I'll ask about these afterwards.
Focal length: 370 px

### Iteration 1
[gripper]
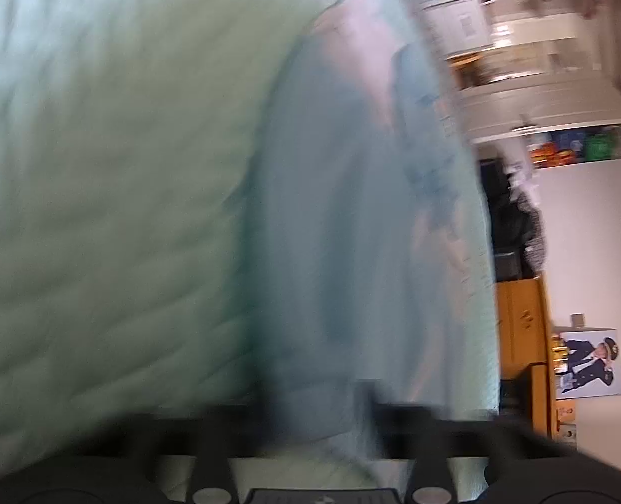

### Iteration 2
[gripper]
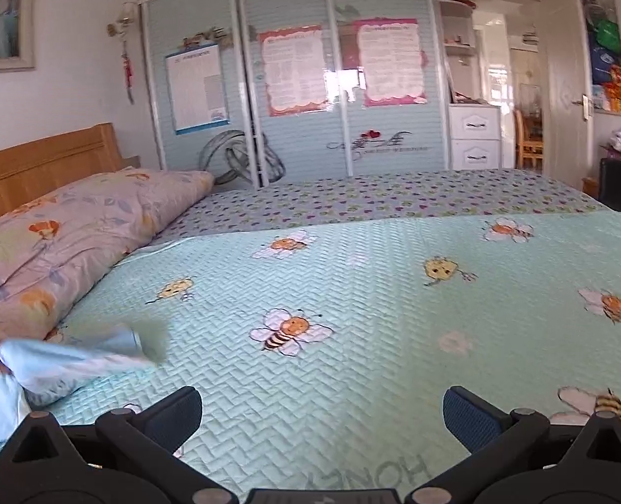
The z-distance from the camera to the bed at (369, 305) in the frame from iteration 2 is 0.64 metres.
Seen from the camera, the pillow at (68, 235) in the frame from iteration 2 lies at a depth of 0.90 metres.
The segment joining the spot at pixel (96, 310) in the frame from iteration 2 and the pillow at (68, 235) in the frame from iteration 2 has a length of 0.29 metres.
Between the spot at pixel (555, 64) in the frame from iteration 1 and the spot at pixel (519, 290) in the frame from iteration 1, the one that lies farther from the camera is the spot at pixel (555, 64) in the frame from iteration 1.
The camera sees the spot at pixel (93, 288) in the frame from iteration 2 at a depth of 0.90 metres.
